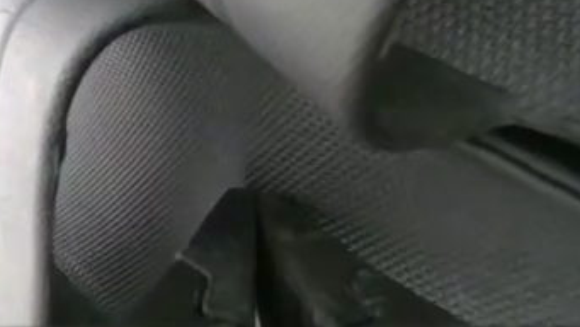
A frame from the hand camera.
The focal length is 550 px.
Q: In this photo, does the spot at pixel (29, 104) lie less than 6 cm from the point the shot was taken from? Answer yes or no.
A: no
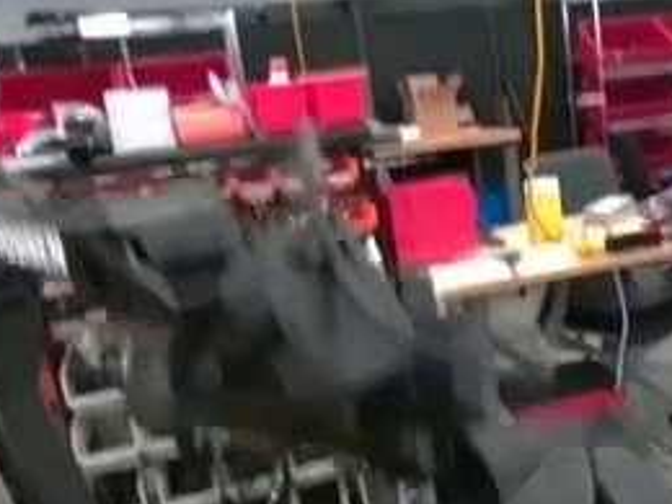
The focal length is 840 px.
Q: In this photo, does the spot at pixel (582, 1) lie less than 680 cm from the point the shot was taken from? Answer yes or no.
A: yes
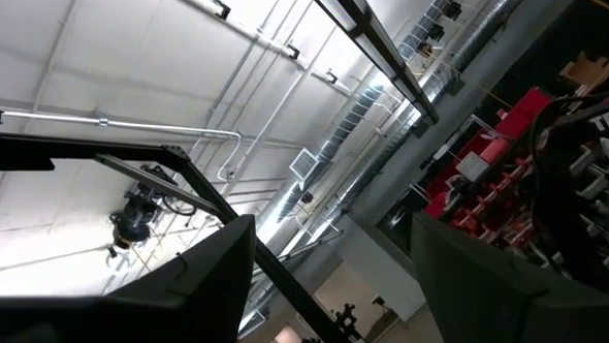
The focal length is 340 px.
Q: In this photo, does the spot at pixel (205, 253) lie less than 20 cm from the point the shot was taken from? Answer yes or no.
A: yes
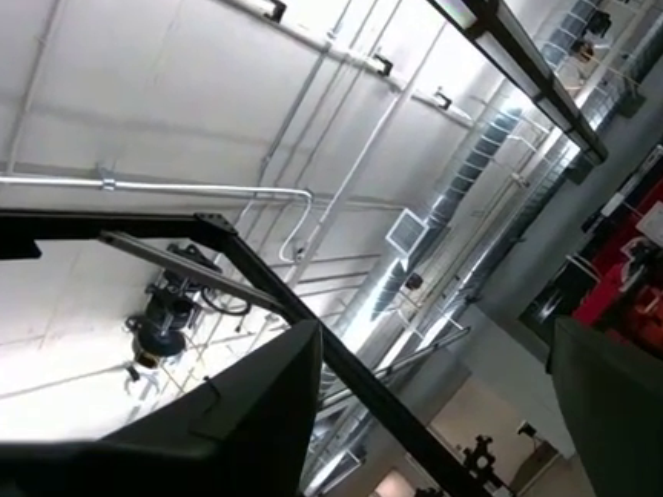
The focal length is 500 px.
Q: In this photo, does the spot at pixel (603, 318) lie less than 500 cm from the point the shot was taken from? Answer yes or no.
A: yes
